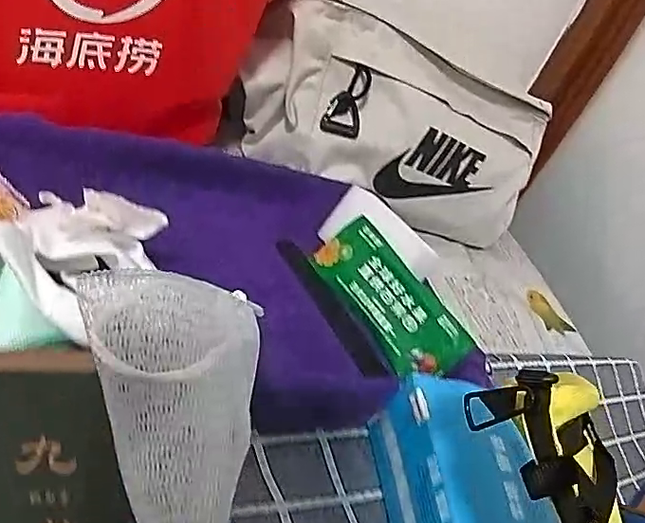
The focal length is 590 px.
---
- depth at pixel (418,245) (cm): 41.9
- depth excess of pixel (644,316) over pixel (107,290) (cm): 56.9
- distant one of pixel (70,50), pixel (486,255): pixel (486,255)
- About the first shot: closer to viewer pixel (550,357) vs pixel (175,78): pixel (175,78)
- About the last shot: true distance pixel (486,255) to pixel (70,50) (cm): 46.0
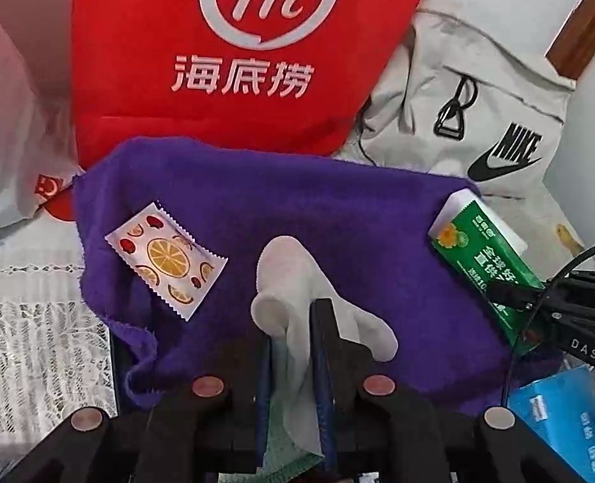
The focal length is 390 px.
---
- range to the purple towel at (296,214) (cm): 30.6
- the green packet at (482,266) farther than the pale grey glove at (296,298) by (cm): 17.4
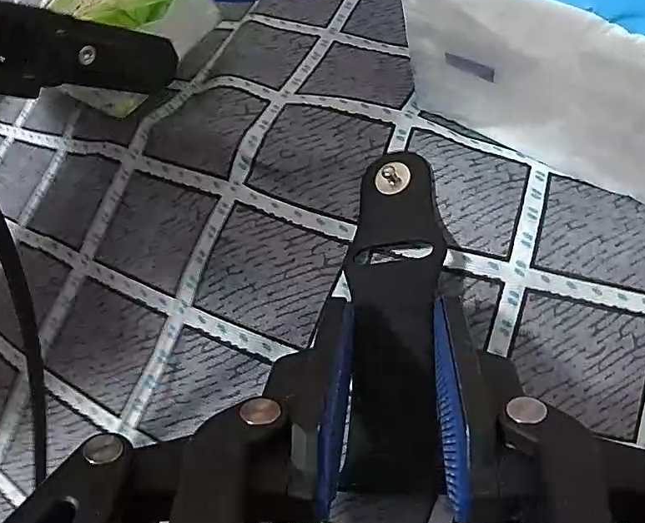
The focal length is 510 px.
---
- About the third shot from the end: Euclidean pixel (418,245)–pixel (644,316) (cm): 45.0
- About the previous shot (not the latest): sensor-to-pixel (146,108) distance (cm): 23.9
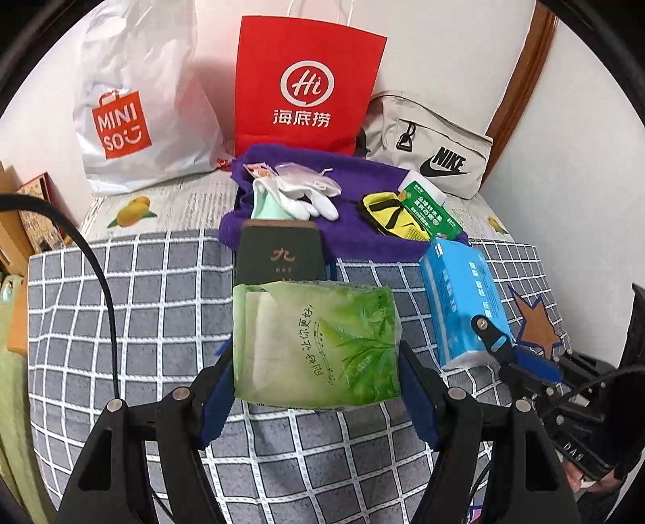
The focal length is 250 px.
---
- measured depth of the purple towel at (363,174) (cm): 42.7
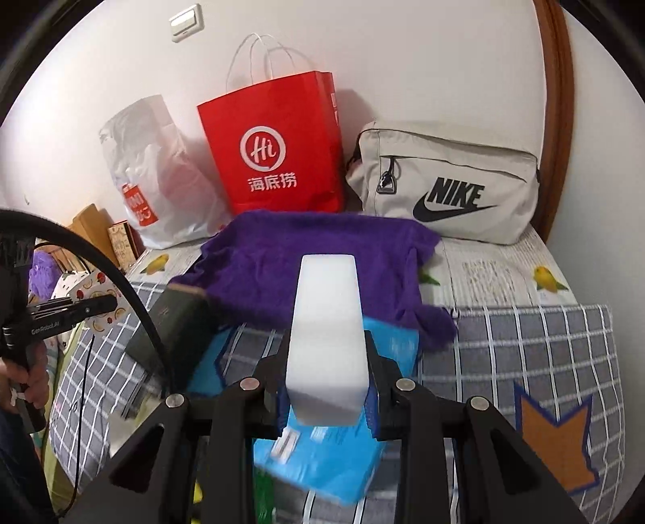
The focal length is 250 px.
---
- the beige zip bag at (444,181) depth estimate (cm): 33.3
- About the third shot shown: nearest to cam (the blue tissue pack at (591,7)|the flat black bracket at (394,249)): blue tissue pack
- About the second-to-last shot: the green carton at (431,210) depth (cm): 36.2
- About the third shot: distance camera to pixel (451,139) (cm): 14.7
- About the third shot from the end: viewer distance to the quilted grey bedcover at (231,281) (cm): 14.4
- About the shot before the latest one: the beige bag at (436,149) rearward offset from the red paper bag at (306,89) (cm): 10.1
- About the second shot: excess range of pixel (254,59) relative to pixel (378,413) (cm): 16.3
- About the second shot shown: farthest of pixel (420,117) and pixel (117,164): pixel (420,117)
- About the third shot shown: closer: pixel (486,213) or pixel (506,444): pixel (506,444)
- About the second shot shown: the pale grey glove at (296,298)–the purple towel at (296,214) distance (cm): 19.5
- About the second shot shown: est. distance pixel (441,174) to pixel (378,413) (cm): 34.2
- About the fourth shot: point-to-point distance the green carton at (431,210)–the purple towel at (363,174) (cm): 14.7
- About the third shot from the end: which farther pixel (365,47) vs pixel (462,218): pixel (365,47)
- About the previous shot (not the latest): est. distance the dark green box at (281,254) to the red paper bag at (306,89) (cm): 29.9
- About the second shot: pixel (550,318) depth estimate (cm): 21.4
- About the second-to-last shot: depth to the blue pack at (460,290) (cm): 24.7
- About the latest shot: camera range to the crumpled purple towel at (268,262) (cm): 39.0
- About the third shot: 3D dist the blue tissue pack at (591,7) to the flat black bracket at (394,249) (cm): 7.8
